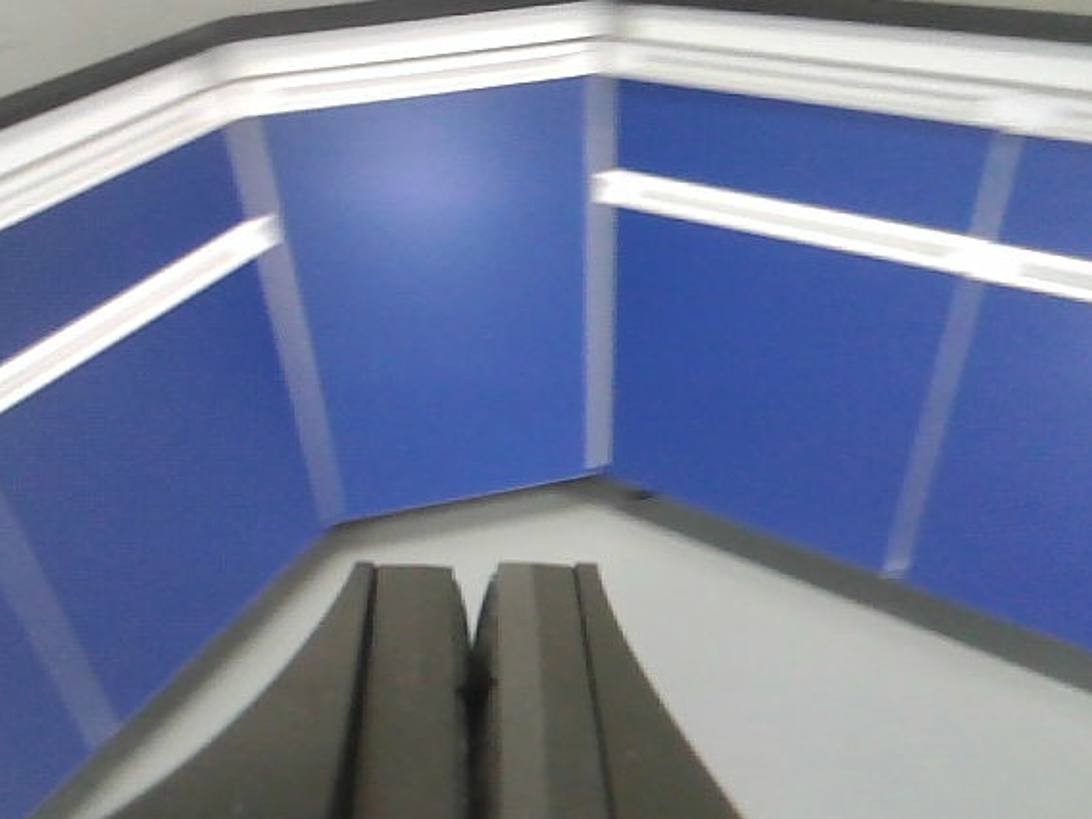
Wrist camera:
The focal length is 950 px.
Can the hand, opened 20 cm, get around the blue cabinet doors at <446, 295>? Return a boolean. False
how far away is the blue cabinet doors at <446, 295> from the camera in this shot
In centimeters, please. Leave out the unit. 110.8
